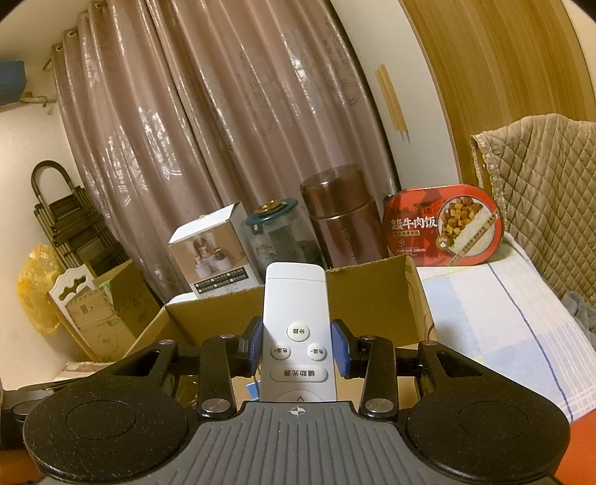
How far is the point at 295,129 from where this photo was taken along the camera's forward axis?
48.24 inches

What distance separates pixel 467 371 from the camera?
0.07m

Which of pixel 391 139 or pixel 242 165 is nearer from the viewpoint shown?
pixel 391 139

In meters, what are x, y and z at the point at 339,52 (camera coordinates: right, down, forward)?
(0.191, -0.938, 1.011)

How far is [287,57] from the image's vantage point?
3.436 feet

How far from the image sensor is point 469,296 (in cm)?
33.9

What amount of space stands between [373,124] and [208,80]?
0.84 metres

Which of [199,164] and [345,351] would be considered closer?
[345,351]

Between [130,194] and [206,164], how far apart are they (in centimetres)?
61.6

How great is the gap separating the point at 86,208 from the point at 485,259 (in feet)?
7.13

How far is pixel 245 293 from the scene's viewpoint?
0.32 m

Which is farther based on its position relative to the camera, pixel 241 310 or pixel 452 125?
pixel 452 125

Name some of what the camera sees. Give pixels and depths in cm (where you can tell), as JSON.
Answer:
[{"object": "white light remote", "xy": [296, 328], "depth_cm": 13.2}, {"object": "quilted cushion", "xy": [540, 187]}]

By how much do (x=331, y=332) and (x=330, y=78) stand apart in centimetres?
132.0

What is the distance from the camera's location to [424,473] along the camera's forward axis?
0.116 ft

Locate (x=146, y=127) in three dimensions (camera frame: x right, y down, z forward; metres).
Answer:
(-0.853, -0.737, 1.282)

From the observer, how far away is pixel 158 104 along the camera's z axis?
48.22 inches

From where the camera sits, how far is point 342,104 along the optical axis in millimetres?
1169
